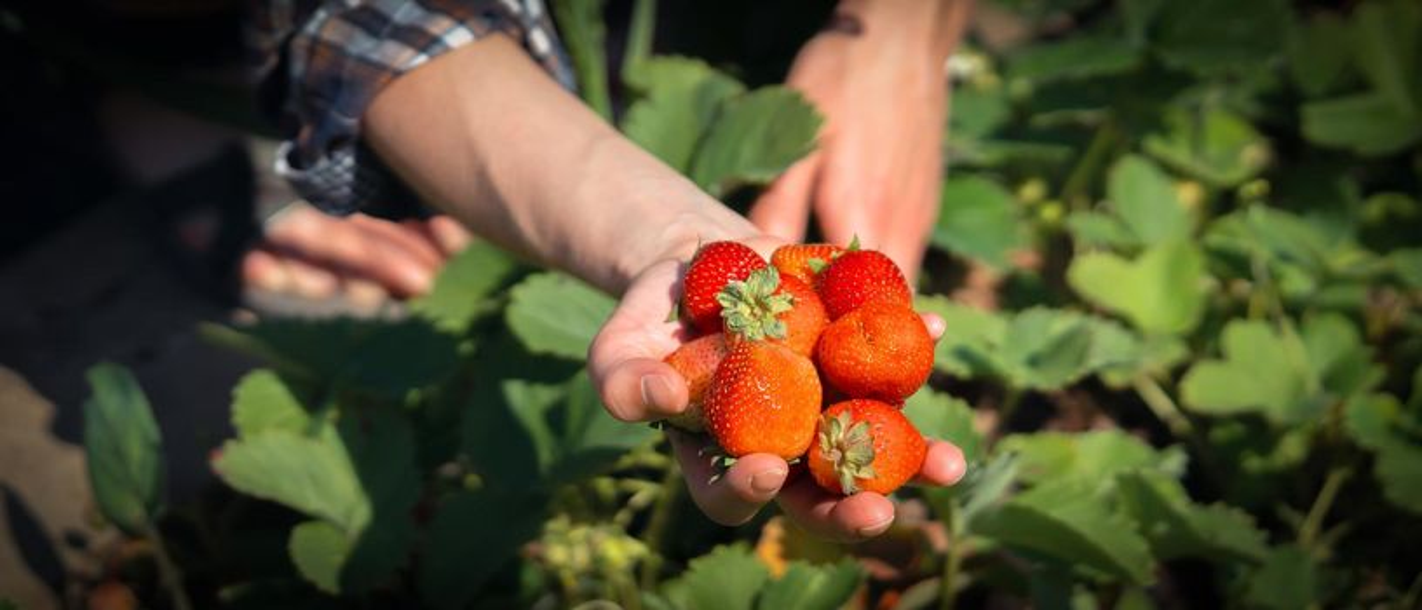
Give the depth of the ripe strawberry @ column 865, row 448 relative to the camera. I need it in centimeters. Just the number. 53.5
Estimate the distance from the camera to the spot at pixel column 283, row 53. I need it in centimeters. Just the number. 77.4
Camera distance of the spot at pixel column 596, row 225? I need it in centimeters. Just the number. 66.3
What's the z-distance of the spot at pixel column 443, row 417 from the camera? I need it in centimeters. Just the number. 80.1
Depth reading at the spot at pixel column 412, row 28? I need it in centimeters. Just the number. 72.2
